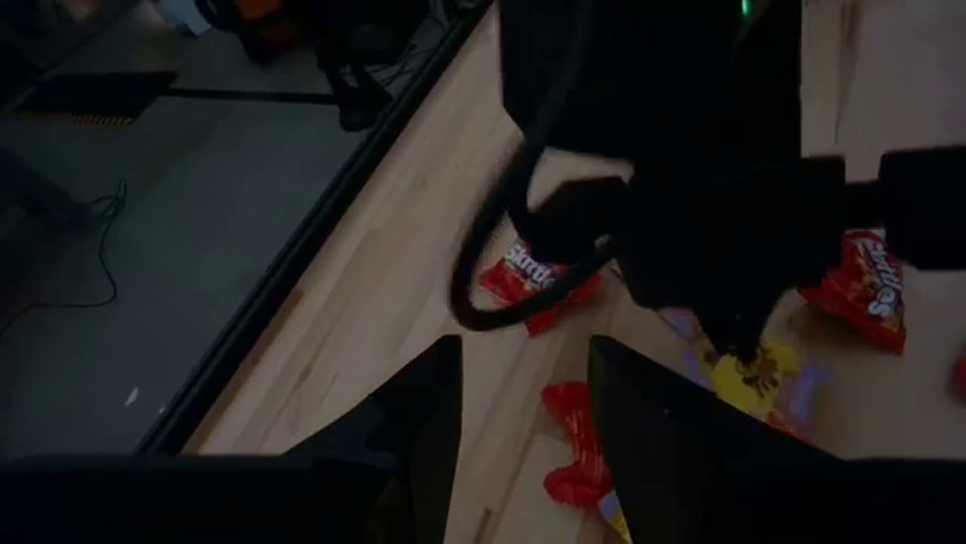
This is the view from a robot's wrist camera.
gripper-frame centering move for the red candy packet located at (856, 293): Right by 197 millimetres and down by 46 millimetres
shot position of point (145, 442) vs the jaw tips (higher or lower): Lower
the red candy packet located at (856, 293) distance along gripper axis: 156 millimetres
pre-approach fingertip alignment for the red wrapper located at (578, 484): Right by 38 millimetres and down by 136 millimetres
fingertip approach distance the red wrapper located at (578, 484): 109 millimetres
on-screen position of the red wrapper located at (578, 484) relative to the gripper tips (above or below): Below
